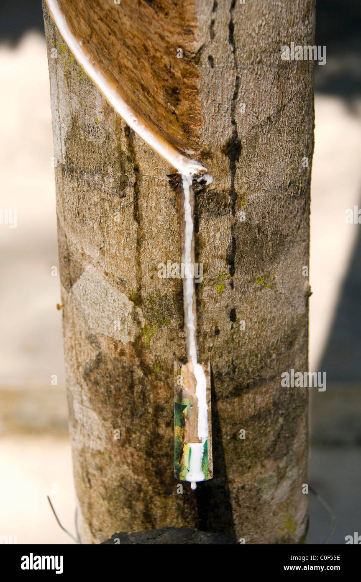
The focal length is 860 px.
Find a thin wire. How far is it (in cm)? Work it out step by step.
Location: (329, 512)
Opposite edges: (310, 486), (333, 534)
Size in pixels = sqrt((333 - 310)^2 + (534 - 486)^2) = 53 px
Actual size ≈ 4.5 cm
Distance = focal length * actual size / size in pixels = 860 * 4.5 / 53 = 73.0 cm
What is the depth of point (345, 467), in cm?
98.3
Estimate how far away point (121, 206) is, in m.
0.48
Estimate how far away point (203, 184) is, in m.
0.47
